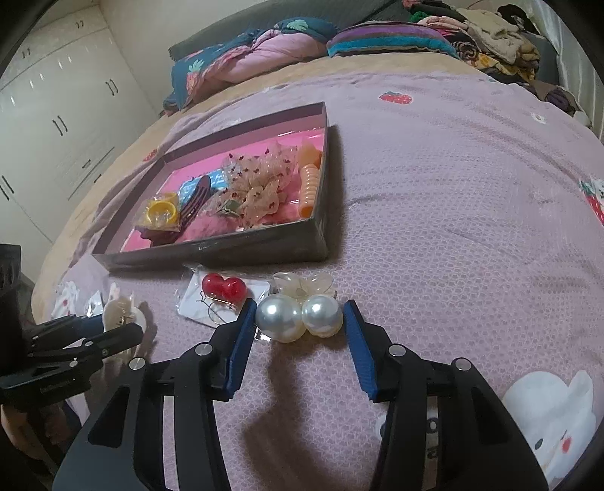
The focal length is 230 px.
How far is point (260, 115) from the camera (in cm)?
39.3
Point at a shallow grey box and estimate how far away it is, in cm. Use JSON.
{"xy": [298, 241], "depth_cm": 14.4}
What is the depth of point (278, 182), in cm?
18.8
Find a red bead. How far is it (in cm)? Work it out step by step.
Location: (233, 287)
Edges: (222, 285), (247, 295)
Size in pixels = sqrt((247 - 222)^2 + (295 - 285)^2) = 27 px
Real size: about 1.7 cm
Depth = focal length * real size / size in pixels = 230 * 1.7 / 27 = 14.5 cm
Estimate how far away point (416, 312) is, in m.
0.114
